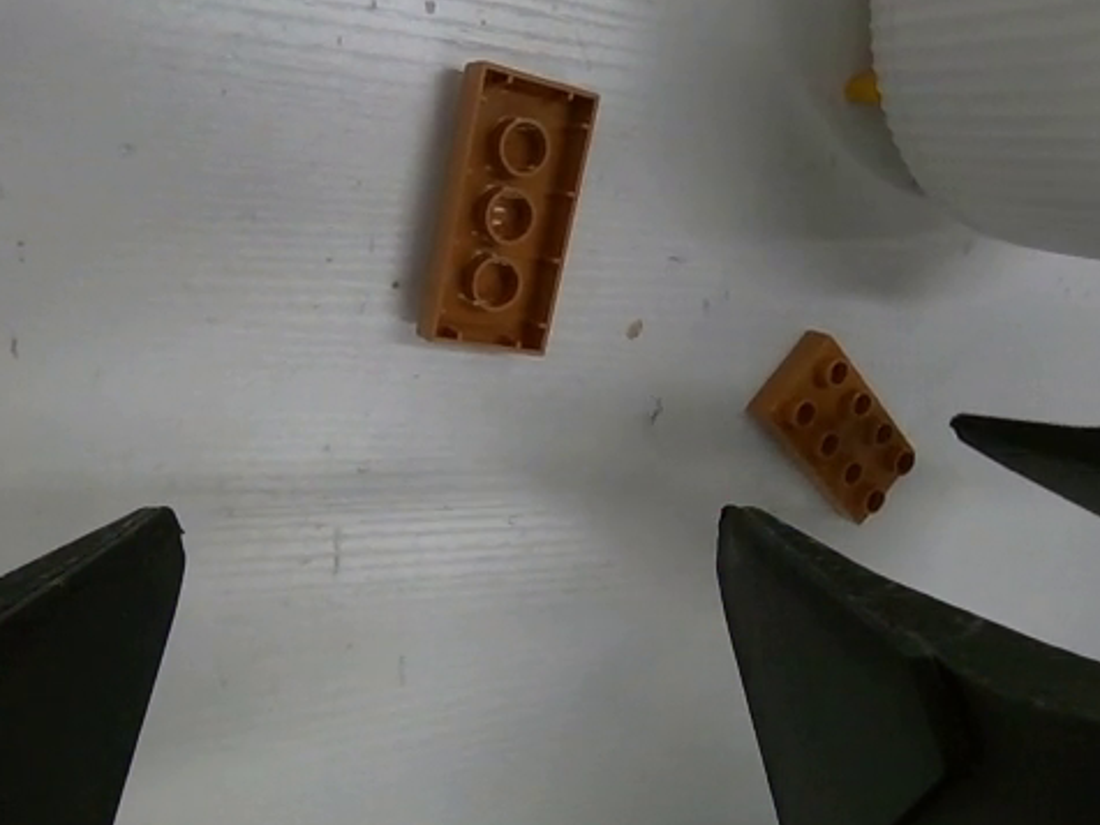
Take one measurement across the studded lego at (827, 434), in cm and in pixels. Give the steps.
Physical span ≈ 3.2 cm
Endpoints: (797, 462), (872, 393)
Span in the image = sqrt((872 - 797)^2 + (462 - 393)^2) = 102 px
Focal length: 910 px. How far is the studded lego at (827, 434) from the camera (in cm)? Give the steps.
Distance from the camera = focal length * physical span / span in the image = 910 * 3.2 / 102 = 28.5 cm
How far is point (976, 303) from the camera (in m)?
0.305
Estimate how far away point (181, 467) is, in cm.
20.9
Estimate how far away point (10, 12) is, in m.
0.170
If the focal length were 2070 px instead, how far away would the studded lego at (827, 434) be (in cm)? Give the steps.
Distance from the camera = focal length * physical span / span in the image = 2070 * 3.2 / 102 = 64.9 cm
